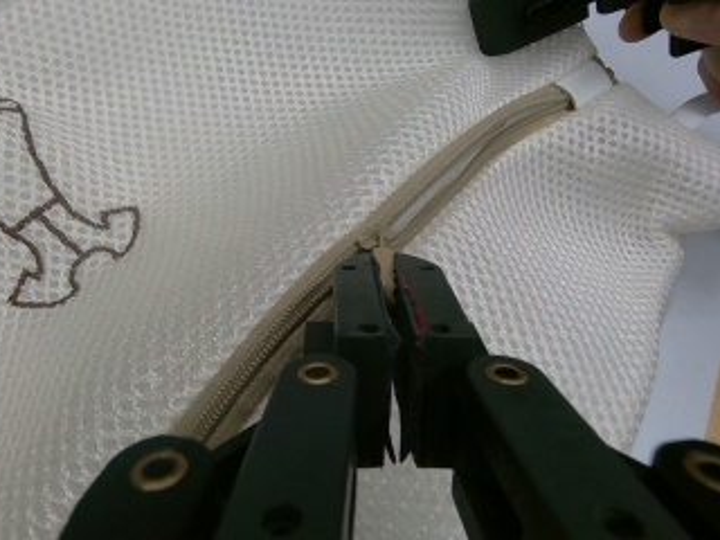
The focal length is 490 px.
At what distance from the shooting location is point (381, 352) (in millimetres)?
77

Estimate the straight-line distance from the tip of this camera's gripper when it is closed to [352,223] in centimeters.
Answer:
2.5

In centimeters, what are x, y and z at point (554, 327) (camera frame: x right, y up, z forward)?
(5.9, -1.8, 15.3)

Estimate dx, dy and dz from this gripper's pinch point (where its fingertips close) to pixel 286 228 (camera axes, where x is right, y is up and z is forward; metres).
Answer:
(-0.024, 0.019, 0.022)

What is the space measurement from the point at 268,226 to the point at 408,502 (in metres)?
0.08

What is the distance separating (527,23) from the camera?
0.613 ft

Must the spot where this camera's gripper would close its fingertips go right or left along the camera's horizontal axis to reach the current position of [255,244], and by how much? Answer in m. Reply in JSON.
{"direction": "left", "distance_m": 0.034}

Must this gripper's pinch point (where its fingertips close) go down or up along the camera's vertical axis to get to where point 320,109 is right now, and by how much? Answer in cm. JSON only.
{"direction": "up", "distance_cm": 7.1}

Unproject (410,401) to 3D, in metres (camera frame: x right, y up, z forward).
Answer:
(0.008, -0.022, 0.081)

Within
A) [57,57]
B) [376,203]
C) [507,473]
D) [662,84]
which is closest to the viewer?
[507,473]

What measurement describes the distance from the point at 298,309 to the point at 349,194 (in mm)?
44

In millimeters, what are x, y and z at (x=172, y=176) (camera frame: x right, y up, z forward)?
(-71, 35, 180)

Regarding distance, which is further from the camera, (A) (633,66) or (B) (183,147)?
(A) (633,66)

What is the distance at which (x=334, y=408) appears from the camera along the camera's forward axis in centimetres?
6.4

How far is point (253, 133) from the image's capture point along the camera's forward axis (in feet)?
0.62

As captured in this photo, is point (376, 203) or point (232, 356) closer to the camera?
point (232, 356)

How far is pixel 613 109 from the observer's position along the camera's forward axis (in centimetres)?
17.9

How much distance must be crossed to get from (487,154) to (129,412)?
0.13 metres

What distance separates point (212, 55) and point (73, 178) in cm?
7.1

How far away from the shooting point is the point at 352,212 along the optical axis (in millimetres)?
131

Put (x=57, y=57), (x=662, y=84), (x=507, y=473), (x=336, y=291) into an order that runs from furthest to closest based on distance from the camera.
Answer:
(x=662, y=84), (x=57, y=57), (x=336, y=291), (x=507, y=473)

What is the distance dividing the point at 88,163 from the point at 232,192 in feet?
0.17

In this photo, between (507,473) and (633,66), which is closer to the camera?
(507,473)

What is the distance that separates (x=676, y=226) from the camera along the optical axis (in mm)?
186

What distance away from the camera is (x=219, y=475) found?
6.1cm

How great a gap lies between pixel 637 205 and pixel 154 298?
17.1 cm

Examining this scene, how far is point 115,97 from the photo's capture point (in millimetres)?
180
